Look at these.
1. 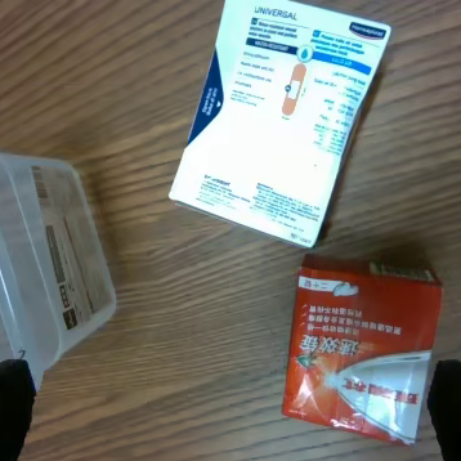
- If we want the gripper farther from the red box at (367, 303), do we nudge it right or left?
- Left
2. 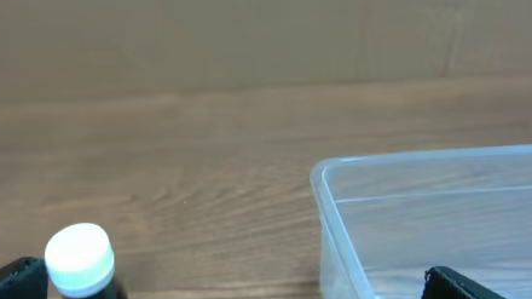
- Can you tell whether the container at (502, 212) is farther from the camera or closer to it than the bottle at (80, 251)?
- Farther
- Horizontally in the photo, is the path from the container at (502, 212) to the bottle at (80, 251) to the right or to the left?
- Left
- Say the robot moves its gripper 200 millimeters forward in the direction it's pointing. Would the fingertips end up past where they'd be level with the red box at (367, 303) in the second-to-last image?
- Yep
